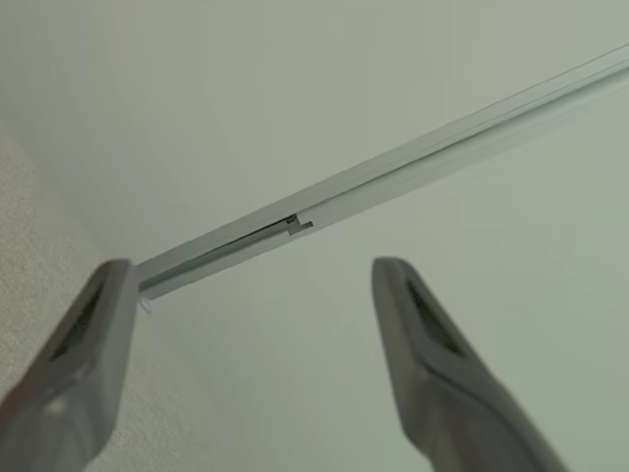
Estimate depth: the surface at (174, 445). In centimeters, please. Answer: 42 cm
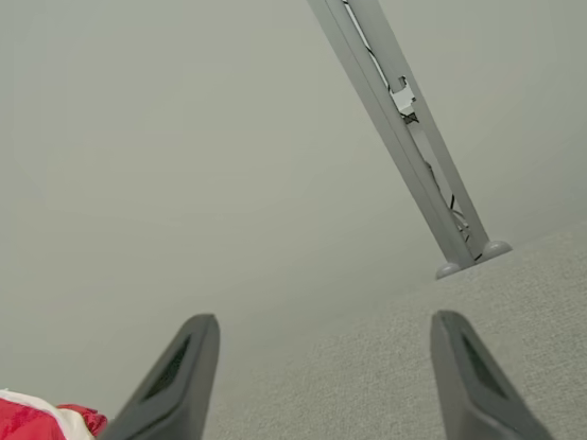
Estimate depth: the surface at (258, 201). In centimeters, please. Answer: 76 cm
